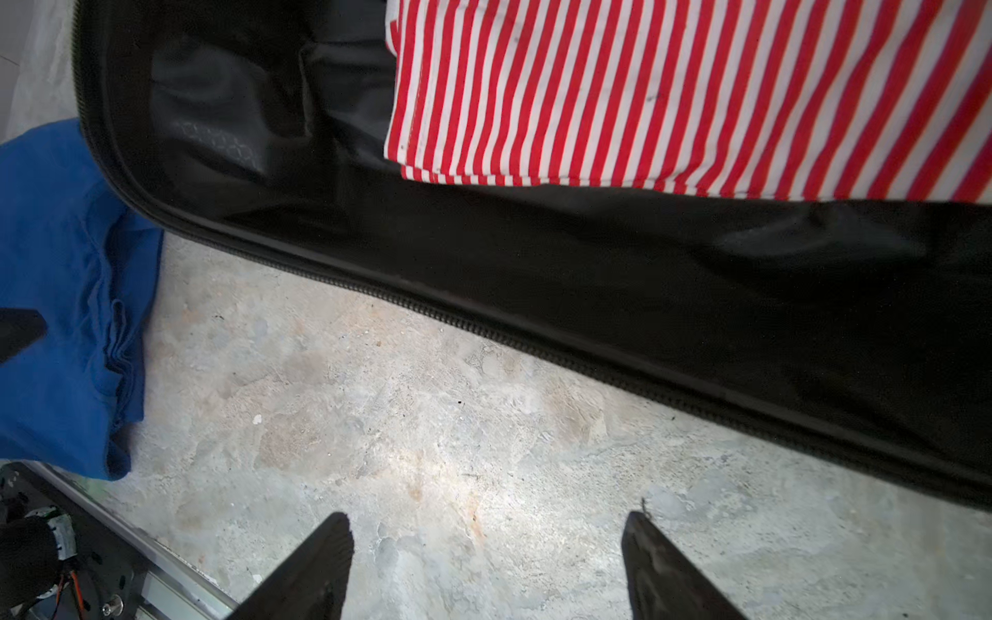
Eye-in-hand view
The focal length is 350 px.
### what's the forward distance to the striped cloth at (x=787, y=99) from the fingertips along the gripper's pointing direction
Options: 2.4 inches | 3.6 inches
3.6 inches

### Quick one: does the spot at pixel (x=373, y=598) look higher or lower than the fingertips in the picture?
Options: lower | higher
lower

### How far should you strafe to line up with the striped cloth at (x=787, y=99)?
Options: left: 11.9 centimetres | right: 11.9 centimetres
right: 11.9 centimetres

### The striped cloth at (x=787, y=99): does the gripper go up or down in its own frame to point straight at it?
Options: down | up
up

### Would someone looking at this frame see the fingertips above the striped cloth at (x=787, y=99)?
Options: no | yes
no

